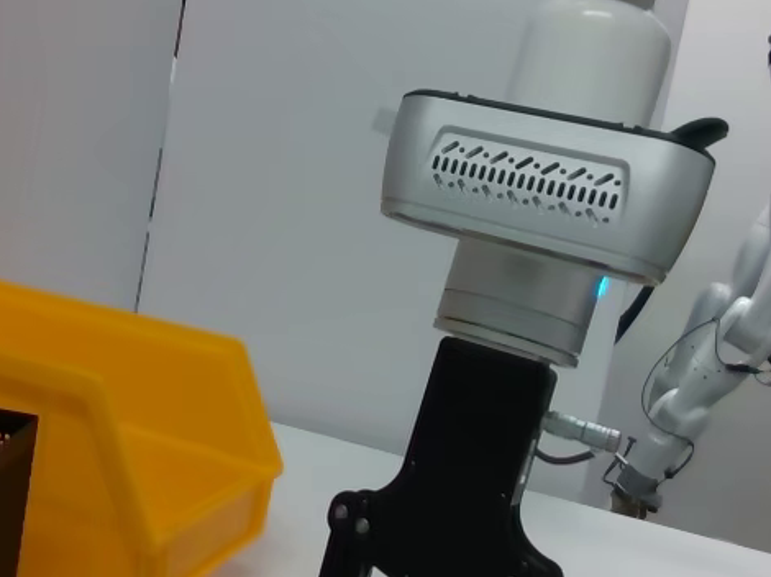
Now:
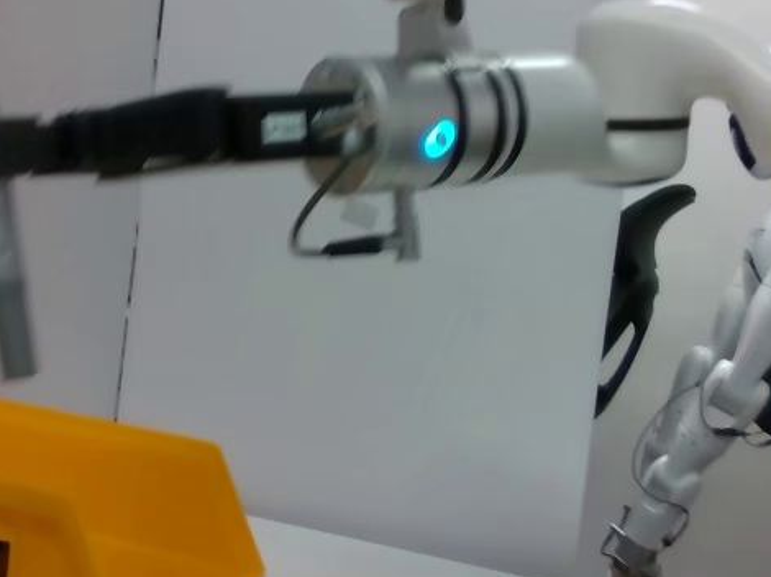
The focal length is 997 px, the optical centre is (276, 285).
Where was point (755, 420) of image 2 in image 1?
[768, 358]
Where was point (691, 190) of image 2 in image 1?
[724, 125]
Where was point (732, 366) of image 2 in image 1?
[751, 303]
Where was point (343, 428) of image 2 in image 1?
[362, 339]
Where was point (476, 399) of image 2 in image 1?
hidden
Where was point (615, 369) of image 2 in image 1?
[634, 298]
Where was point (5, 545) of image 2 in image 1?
[34, 418]
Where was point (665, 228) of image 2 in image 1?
hidden
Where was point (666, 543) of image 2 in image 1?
[669, 475]
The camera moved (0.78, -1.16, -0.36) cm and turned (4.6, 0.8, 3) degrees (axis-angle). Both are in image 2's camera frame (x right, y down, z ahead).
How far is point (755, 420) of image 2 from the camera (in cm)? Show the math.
Match in image 1: (768, 358)
Lens distortion: small
Corrected for the turn = (768, 358) rotated by (-4.6, -0.8, -3) degrees = (760, 413)
Shift in y = 413 - 420 = -7 px, too small to triangulate
Estimated depth ≈ 176.3 cm
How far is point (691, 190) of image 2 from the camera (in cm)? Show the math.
Match in image 1: (724, 125)
Lens distortion: small
Corrected for the turn = (724, 125) rotated by (-4.6, -0.8, -3) degrees = (696, 185)
Shift in x = 696 - 691 = 5 px, too small to triangulate
Estimated depth ≈ 201.9 cm
